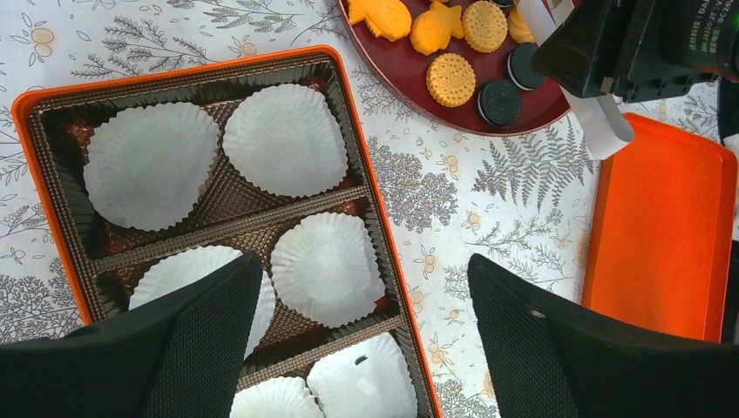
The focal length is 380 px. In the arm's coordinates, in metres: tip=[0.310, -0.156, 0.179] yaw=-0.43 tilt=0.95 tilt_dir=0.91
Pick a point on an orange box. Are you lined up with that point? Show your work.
Orange box: pixel (174, 74)
Where the gripper would land if lowered vertically: (305, 244)
Offset right in the image ≈ -0.090 m
Offset up in the image ≈ 0.108 m
Image right, in the arm's axes = (cos(yaw), sin(yaw)) = (cos(-0.43), sin(-0.43)) = (0.909, -0.417)
Image up, in the arm's axes = (-sin(yaw), cos(yaw)) = (0.417, 0.909)
Move = offset right * image right + offset up * image up = -0.090 * (0.909, -0.417) + 0.108 * (0.417, 0.909) = (-0.037, 0.136) m
New position = tip + move = (0.310, -0.156) + (-0.037, 0.136) = (0.273, -0.020) m
Length of the move = sqrt((-0.037)^2 + 0.136^2) = 0.141 m
Lined up (within 0.02 m)? 0.141 >= 0.02, so no
